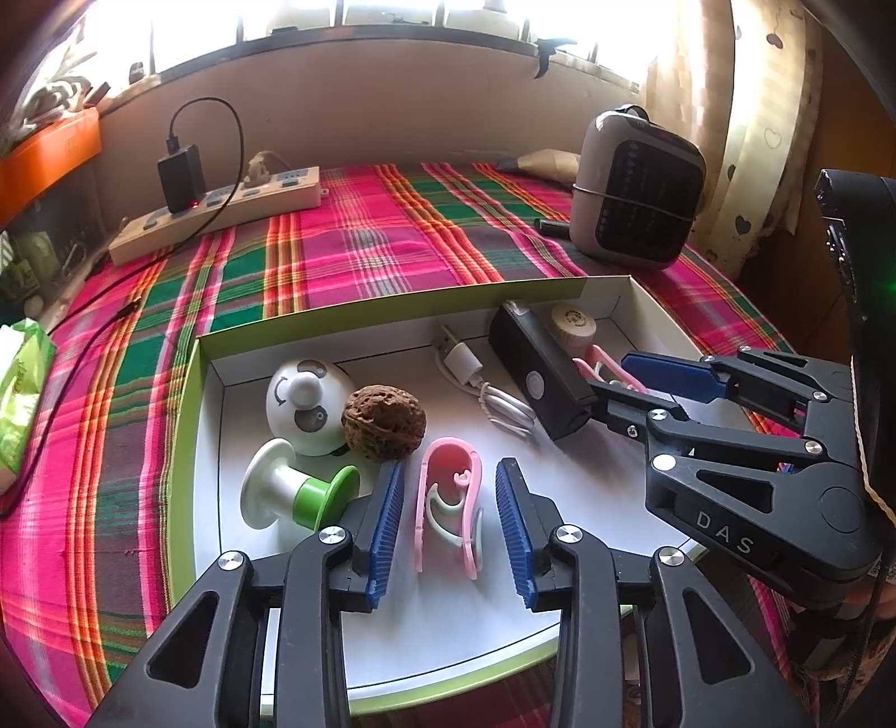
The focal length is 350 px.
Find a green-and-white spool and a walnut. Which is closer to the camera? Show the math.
Green-and-white spool: pixel (297, 492), depth ~ 9.5 cm
Walnut: pixel (383, 422), depth ~ 11.7 cm
Depths: 9.5 < 11.7
Answer: green-and-white spool
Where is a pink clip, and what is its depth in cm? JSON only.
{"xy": [448, 504], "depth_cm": 11.5}
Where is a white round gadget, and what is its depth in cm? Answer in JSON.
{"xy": [305, 404], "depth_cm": 12.3}
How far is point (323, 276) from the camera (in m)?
0.212
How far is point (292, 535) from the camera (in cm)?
10.9
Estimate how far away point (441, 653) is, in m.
0.088
